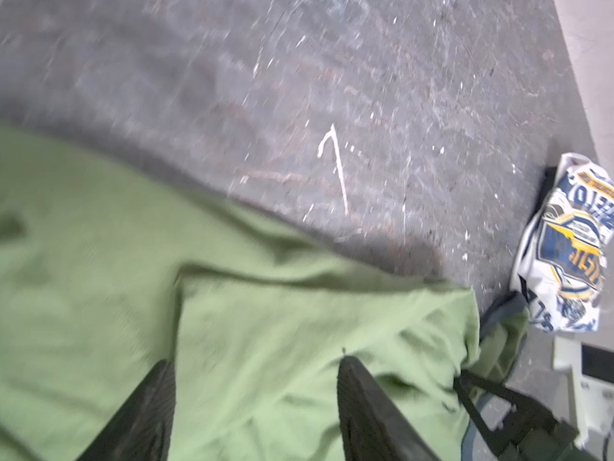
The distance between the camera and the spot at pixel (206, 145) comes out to 18.2 cm.
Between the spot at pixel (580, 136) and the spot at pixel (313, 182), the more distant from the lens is the spot at pixel (580, 136).
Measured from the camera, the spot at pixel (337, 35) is 23.0 cm away.
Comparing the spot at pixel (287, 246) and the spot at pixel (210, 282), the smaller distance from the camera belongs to the spot at pixel (210, 282).
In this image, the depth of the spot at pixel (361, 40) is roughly 24.5 cm.
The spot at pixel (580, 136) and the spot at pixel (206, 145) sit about 65.6 cm from each other.
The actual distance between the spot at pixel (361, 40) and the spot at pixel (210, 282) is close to 20.9 cm.
